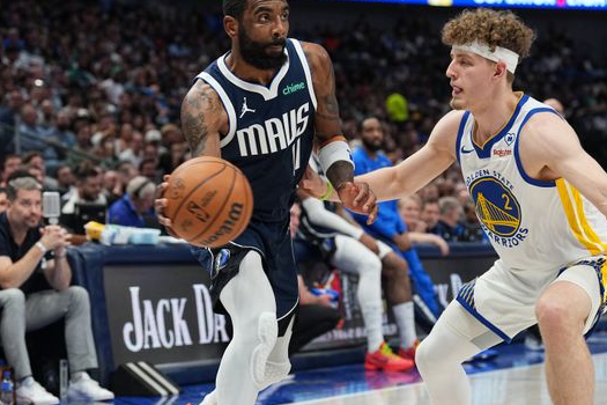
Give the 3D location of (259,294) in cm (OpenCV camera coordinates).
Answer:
(-16, 34, 429)

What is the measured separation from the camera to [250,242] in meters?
4.42

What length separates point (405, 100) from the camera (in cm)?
2953

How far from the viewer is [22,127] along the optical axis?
13.6 metres

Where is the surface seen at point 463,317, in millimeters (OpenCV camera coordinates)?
(664, 479, 4803)

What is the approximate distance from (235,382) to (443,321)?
1036 millimetres

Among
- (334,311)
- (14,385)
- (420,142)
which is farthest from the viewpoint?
(420,142)

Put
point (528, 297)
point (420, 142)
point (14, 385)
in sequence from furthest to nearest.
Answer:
1. point (420, 142)
2. point (14, 385)
3. point (528, 297)

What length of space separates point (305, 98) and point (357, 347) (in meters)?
5.88

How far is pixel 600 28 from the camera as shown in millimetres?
36411

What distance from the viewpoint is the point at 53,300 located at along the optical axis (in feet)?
25.1

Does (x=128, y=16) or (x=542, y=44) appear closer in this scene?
(x=128, y=16)

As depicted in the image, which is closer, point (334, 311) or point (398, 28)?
point (334, 311)

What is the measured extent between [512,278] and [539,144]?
65 cm

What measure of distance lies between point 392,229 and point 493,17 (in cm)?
559

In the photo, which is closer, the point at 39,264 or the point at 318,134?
the point at 318,134

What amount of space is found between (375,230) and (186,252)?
6.91 ft

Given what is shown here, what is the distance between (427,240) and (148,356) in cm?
384

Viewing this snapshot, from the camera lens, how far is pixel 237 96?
4520 millimetres

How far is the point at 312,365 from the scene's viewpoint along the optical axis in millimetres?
9723

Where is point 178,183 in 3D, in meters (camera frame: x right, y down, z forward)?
(-0.43, -0.07, 3.99)

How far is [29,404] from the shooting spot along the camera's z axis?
7.39 m

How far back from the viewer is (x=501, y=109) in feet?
15.0
